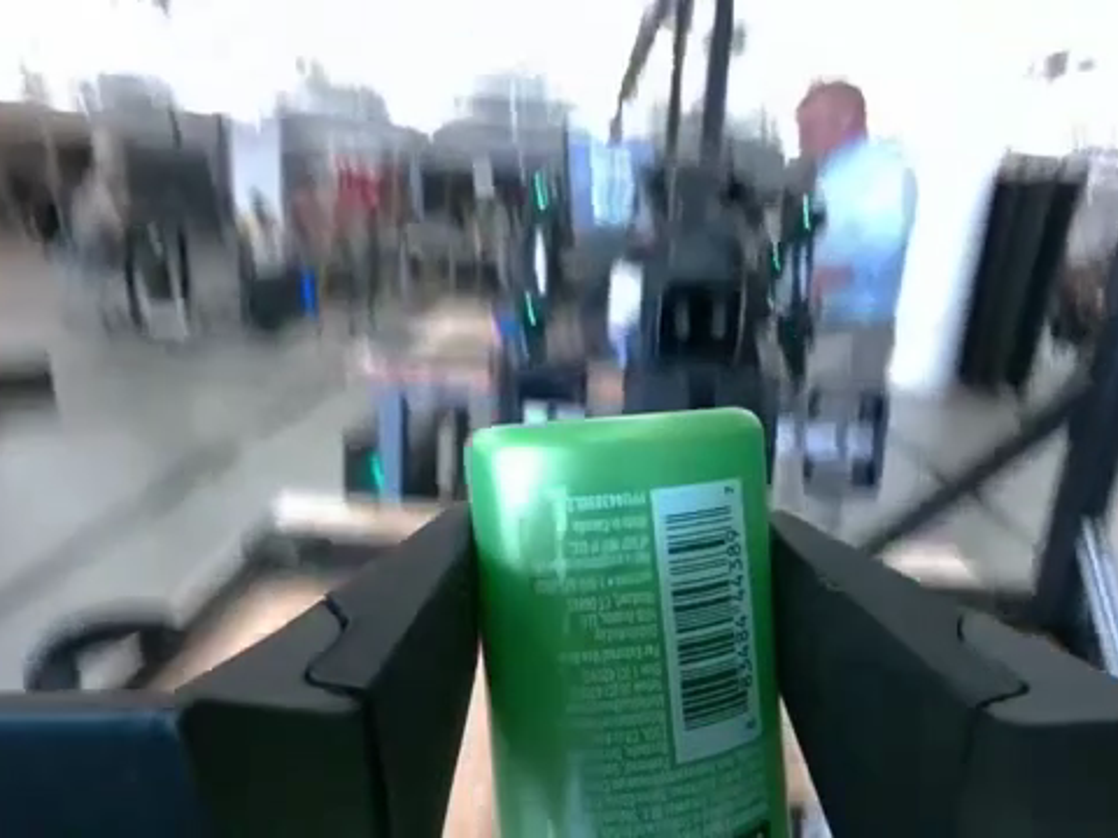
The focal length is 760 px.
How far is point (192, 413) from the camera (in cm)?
413.4
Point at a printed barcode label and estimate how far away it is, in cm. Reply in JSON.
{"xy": [711, 622], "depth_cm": 8.8}
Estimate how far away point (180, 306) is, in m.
4.896
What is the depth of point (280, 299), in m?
4.824
